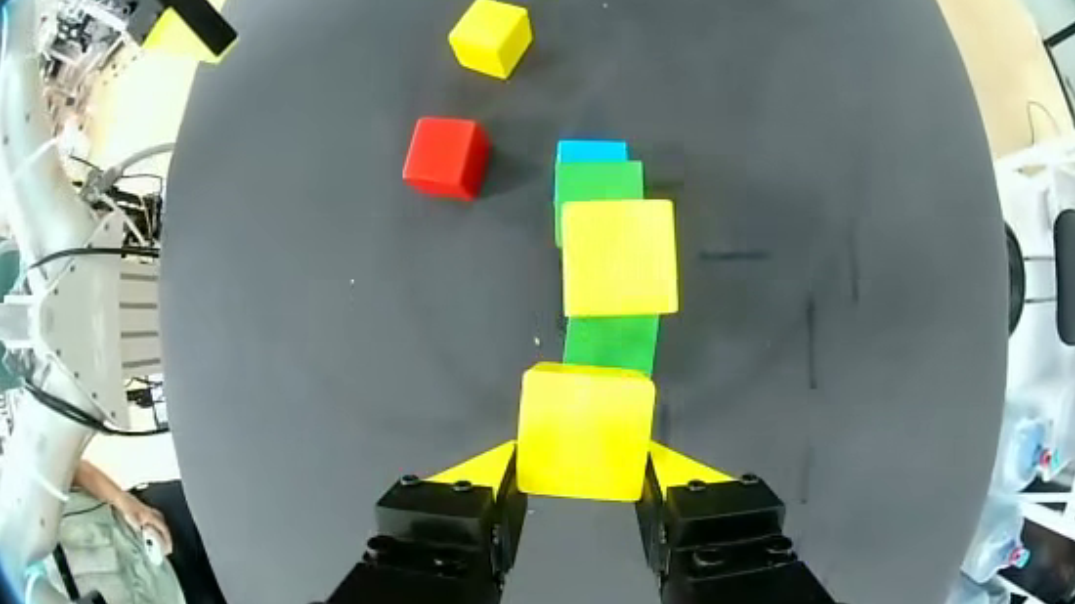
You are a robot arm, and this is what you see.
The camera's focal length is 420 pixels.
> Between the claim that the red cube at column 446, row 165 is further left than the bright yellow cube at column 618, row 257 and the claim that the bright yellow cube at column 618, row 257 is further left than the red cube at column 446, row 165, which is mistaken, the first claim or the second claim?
the second claim
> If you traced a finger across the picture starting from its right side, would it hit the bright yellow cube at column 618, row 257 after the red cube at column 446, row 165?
no
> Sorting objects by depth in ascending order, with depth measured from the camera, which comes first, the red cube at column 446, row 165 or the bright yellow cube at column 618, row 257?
the bright yellow cube
